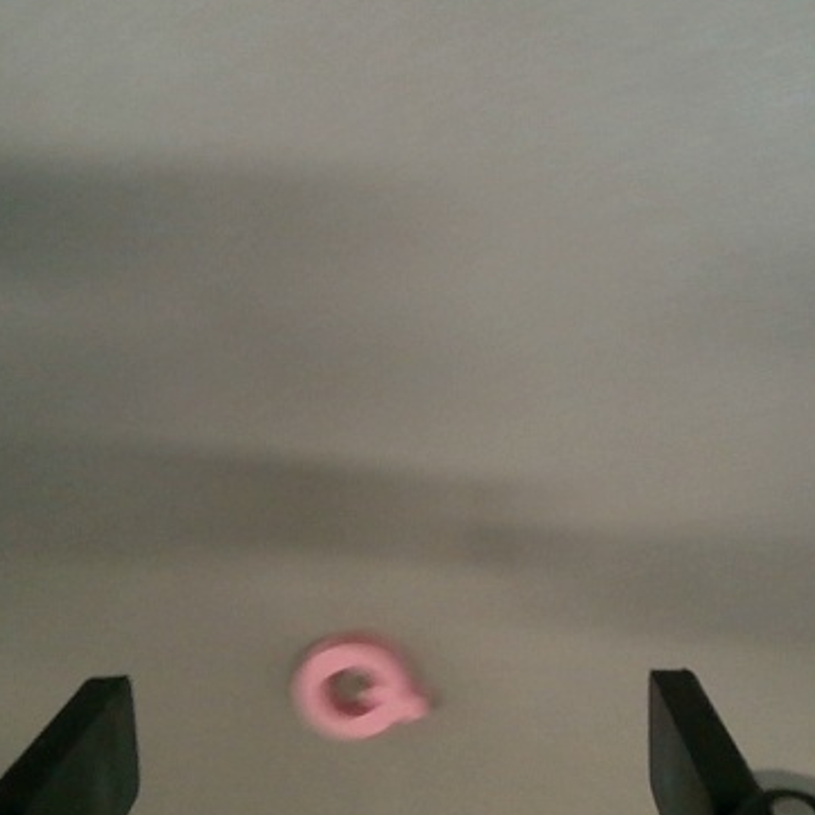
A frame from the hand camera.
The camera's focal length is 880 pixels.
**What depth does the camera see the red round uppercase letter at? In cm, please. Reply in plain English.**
27.0 cm or so.

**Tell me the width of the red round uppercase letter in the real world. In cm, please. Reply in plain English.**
About 3.6 cm, judging by the image.

